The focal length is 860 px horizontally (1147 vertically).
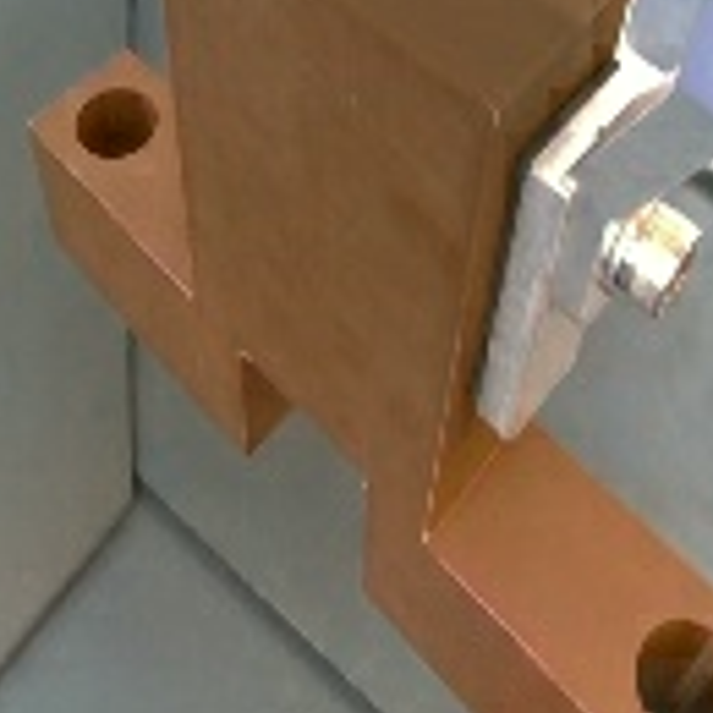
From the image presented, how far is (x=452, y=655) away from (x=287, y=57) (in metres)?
0.093

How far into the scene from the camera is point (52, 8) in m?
0.395

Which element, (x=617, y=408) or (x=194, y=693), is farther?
(x=194, y=693)

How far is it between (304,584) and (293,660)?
0.027m

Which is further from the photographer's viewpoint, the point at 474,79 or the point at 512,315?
the point at 512,315

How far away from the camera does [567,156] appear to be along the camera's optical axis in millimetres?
111

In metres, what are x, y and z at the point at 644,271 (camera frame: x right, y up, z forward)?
(0.036, 0.008, 0.111)

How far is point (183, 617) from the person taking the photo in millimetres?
391

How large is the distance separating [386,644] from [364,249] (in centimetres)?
25.6

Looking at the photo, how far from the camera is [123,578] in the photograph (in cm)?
39.9

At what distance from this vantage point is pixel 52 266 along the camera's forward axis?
1.285 ft

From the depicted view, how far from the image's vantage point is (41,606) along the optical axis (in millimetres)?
380

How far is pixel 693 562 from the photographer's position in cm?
32.1

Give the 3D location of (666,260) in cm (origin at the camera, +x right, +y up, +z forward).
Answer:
(3.9, 0.9, 11.0)

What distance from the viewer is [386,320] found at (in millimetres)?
136

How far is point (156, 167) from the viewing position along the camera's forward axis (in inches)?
8.16

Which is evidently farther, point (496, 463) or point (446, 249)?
point (496, 463)

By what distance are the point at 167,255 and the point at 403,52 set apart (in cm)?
9.8

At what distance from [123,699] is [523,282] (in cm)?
30.3

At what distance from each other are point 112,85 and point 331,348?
0.343 ft

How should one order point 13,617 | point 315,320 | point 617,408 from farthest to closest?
1. point 13,617
2. point 617,408
3. point 315,320

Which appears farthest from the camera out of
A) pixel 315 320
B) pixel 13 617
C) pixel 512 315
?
pixel 13 617

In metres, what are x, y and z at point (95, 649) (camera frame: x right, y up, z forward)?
(-0.118, -0.100, 0.380)
